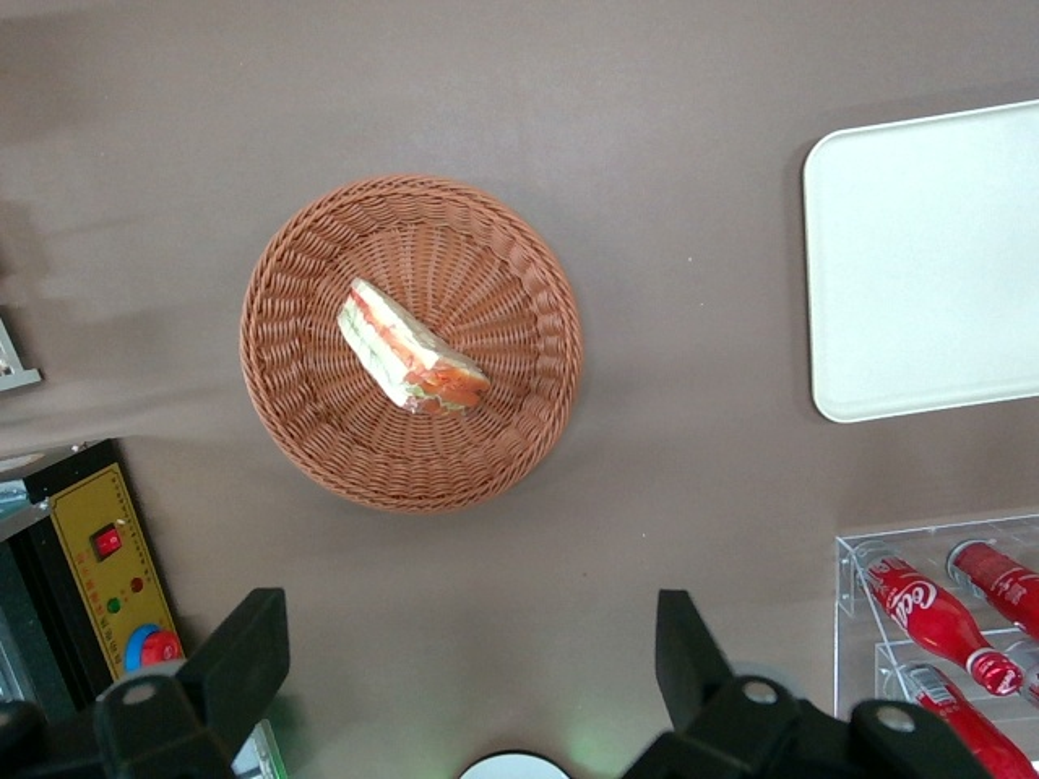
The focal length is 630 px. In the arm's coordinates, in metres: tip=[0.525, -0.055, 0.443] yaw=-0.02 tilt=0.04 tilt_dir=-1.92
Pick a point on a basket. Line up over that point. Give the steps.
Basket: pixel (434, 242)
Going straight down, the gripper lands at: (513, 360)
Error right in the picture ≈ -0.068 m
Error up in the picture ≈ 0.107 m
Picture right, in the arm's axes = (cos(yaw), sin(yaw)) = (cos(-0.02), sin(-0.02)) = (1.000, -0.020)
Picture up, in the arm's axes = (-sin(yaw), cos(yaw)) = (0.020, 1.000)
Move = error right × picture right + error up × picture up = -0.068 × (1.000, -0.020) + 0.107 × (0.020, 1.000) = (-0.066, 0.108) m
Goal = tip + move = (0.525, -0.055) + (-0.066, 0.108) = (0.459, 0.053) m
Distance to move = √((-0.066)² + 0.108²) = 0.127 m
Lined up before the move (within 0.02 m)? 0.127 ≥ 0.02, so no
